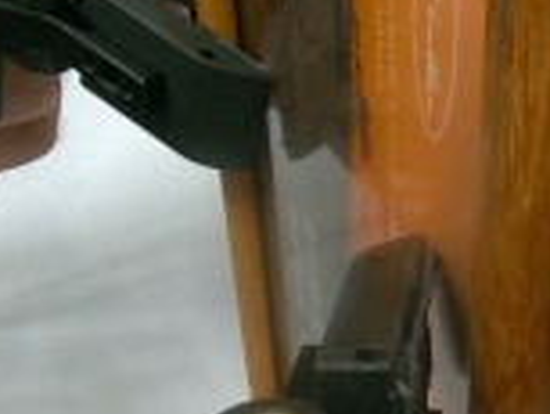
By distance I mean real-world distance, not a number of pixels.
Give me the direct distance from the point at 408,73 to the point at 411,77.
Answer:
About 1 mm.
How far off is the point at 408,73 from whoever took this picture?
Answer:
About 90 mm.
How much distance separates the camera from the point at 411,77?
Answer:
About 89 mm.
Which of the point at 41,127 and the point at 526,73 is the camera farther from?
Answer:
The point at 41,127.
